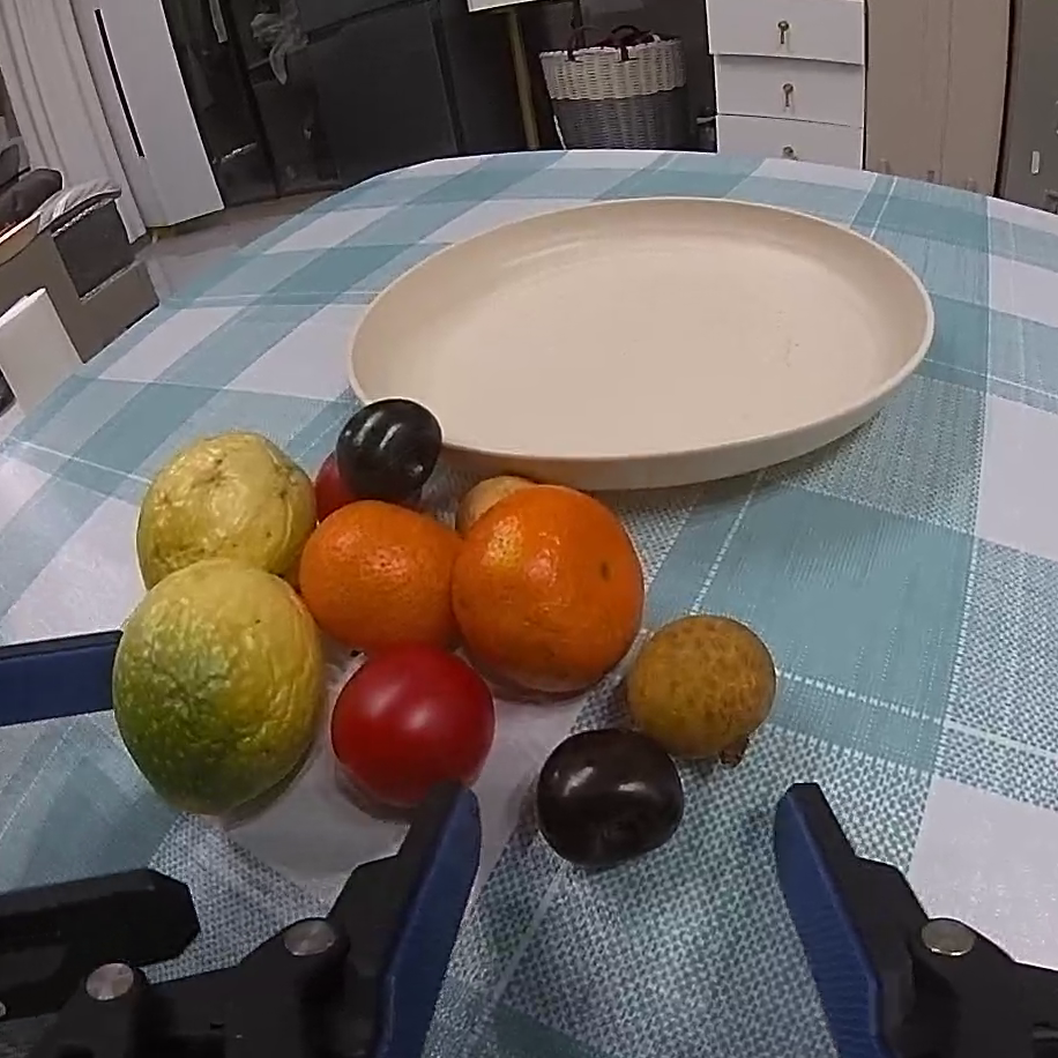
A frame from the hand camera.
**Question:** The shiny dark plum stays where it is. Does the glossy tomato at pixel (414,722) need to be moved left or right to reach it?
**Answer:** right

**Question:** Is the shiny dark plum more than 10 mm wide? Write 1 for yes and 0 for no.
**Answer:** 1

